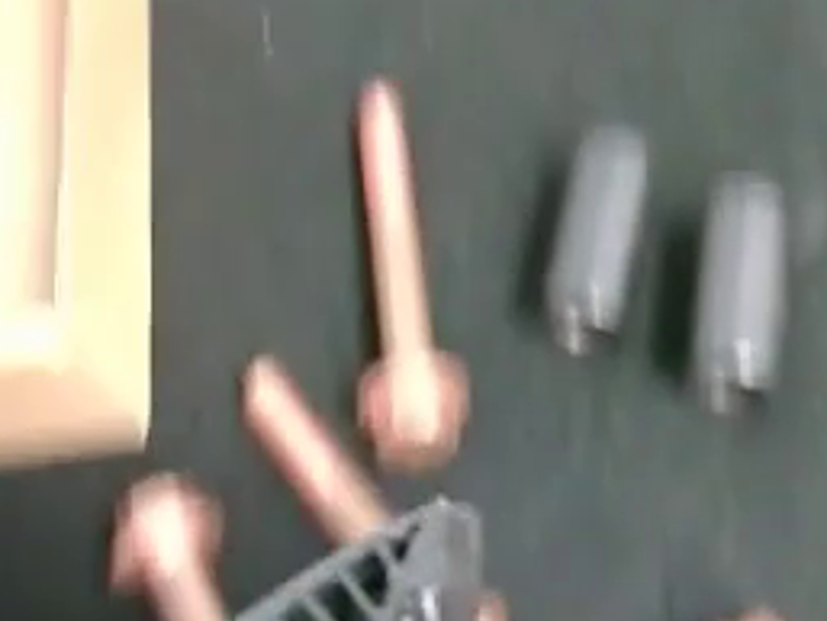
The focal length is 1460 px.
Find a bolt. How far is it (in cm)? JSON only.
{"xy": [168, 526], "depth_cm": 26.5}
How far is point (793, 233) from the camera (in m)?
0.28
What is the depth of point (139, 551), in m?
0.27
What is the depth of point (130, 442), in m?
0.28
